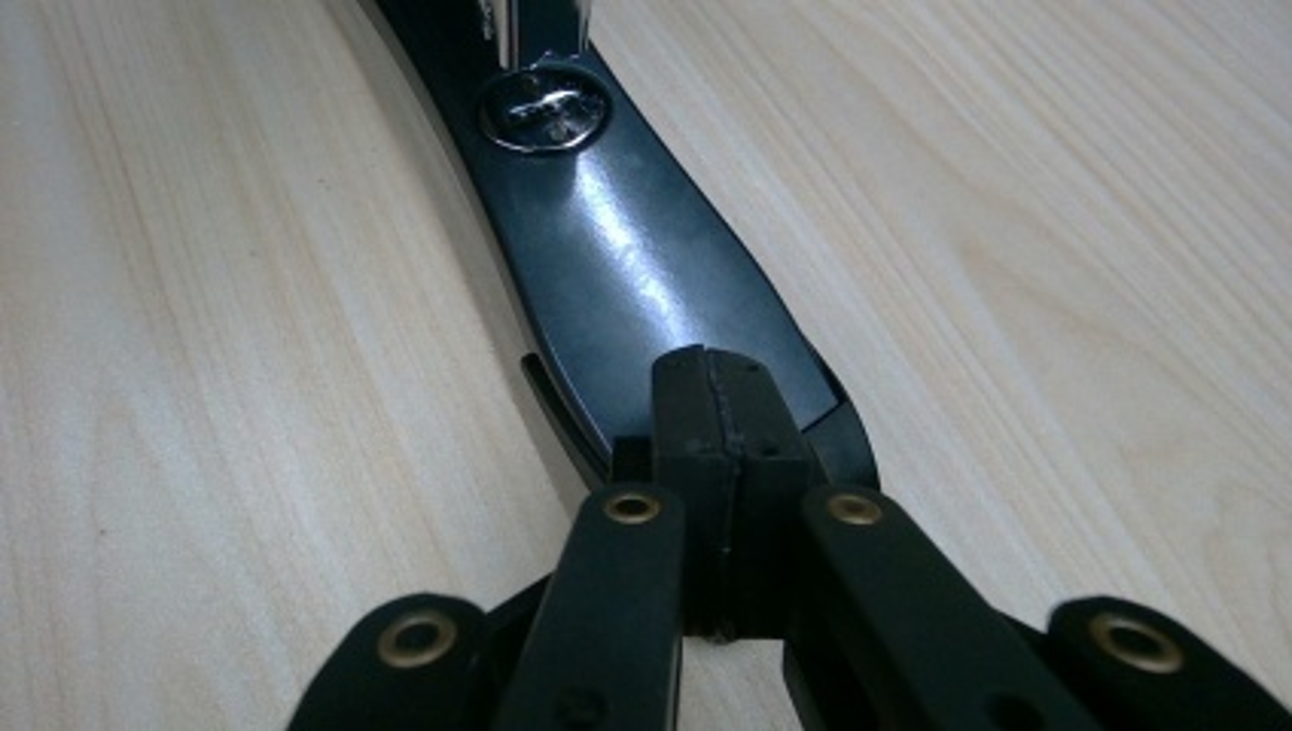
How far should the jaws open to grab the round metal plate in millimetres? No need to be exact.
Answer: about 26 mm
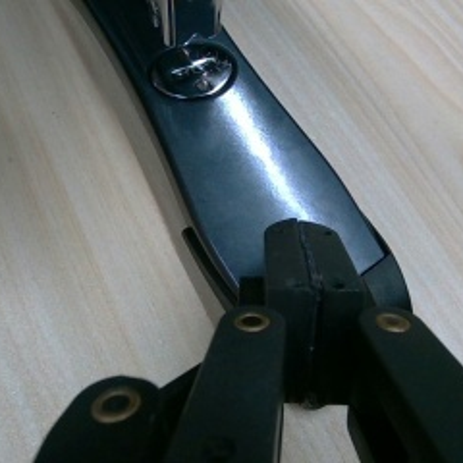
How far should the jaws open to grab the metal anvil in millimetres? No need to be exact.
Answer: about 28 mm
